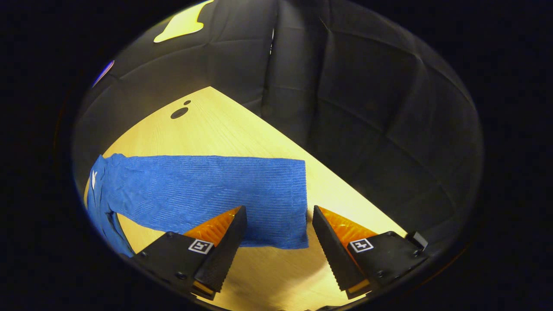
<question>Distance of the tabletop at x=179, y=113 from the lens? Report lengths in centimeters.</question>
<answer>About 29.4 cm</answer>
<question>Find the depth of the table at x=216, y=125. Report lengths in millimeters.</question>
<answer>About 251 mm</answer>
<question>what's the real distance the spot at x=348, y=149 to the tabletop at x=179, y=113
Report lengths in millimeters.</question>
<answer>About 622 mm</answer>
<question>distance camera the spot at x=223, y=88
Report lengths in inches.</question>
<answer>About 18.7 in</answer>
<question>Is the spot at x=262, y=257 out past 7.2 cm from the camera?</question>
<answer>Yes</answer>
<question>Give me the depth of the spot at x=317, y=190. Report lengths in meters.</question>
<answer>About 0.165 m</answer>
